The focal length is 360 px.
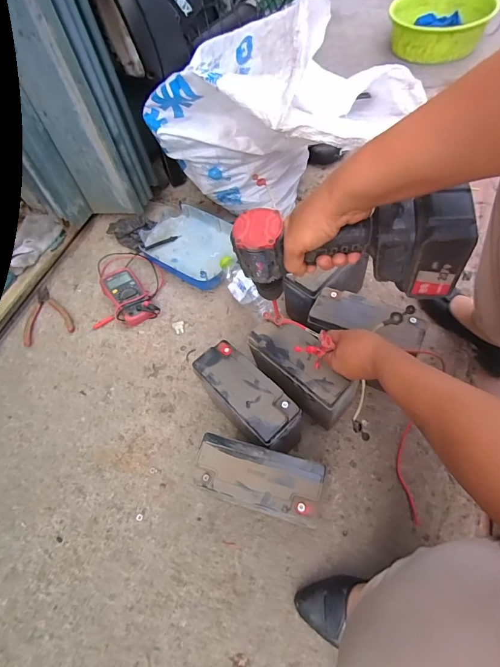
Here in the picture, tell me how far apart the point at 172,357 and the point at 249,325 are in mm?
185

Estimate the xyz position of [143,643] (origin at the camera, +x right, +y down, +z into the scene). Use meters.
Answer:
(-0.162, 0.470, 0.540)

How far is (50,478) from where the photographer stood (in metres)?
0.660

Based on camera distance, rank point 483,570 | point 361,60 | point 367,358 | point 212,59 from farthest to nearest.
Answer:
point 361,60, point 212,59, point 367,358, point 483,570

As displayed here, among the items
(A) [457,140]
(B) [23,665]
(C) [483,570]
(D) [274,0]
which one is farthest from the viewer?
(D) [274,0]

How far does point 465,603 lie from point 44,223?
43.45 inches

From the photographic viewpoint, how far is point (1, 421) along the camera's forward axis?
2.329ft

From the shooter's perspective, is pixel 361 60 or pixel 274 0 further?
pixel 361 60

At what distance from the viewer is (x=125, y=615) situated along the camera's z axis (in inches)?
21.94

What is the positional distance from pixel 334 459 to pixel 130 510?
0.374 metres

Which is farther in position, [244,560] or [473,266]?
[473,266]

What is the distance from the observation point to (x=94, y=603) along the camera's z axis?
569 mm

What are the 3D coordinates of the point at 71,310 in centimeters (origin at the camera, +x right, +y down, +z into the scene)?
(-41.4, -5.3, 82.6)

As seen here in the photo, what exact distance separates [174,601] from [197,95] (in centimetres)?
86.5

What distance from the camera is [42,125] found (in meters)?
0.758

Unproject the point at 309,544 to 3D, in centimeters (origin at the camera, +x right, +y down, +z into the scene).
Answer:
(9.6, 33.9, 57.3)

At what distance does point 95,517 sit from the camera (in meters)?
0.633

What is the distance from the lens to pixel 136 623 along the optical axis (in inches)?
21.66

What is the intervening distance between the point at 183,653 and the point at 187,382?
1.409 feet

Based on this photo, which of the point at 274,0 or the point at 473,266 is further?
the point at 274,0

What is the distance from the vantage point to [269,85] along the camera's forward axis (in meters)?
0.549

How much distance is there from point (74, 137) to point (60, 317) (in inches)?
15.60

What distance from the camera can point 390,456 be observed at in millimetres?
617
